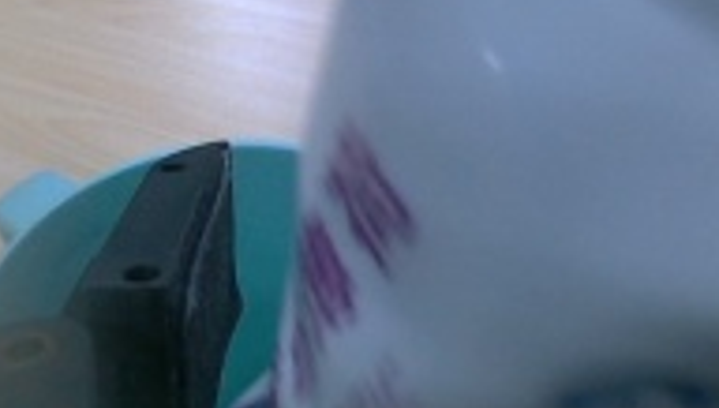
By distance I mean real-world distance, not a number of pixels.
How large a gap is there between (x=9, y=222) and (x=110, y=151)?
149 millimetres

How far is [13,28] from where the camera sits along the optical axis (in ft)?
1.253

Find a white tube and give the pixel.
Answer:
(660, 177)

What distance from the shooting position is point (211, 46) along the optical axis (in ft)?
1.168

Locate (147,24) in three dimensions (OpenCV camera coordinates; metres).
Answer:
(-0.099, -0.084, 0.373)

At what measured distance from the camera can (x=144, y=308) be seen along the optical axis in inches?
3.01

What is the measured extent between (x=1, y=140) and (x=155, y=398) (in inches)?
11.07

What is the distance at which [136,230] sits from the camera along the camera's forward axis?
0.288 ft

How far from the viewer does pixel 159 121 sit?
0.326 metres

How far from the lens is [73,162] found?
0.312 m

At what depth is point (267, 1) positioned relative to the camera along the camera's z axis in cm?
37.6

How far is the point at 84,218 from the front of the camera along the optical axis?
0.160m

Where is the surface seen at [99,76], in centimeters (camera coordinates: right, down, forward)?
(-11.4, -5.6, 34.8)

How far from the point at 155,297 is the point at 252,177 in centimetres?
9.1

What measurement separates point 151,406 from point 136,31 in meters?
0.317
